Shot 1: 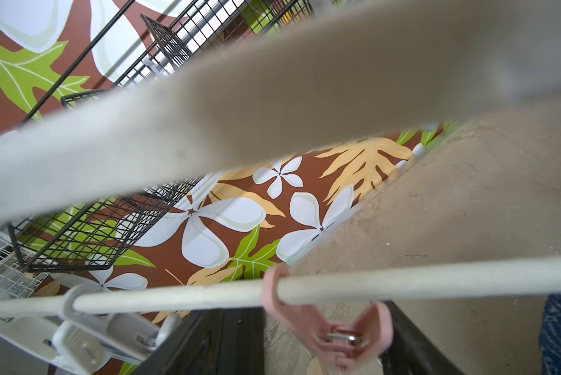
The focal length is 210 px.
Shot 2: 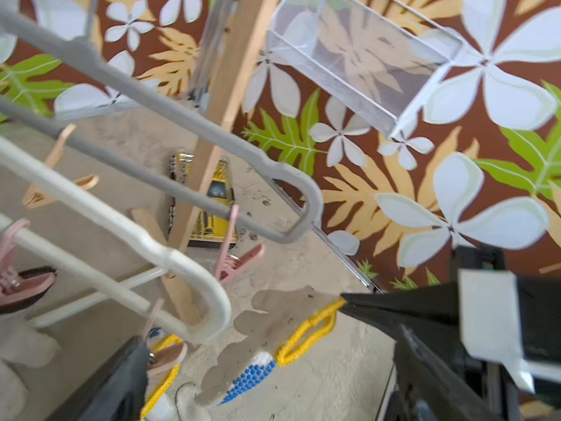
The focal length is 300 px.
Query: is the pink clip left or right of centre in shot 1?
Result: Right
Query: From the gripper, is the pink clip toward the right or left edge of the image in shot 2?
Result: Left
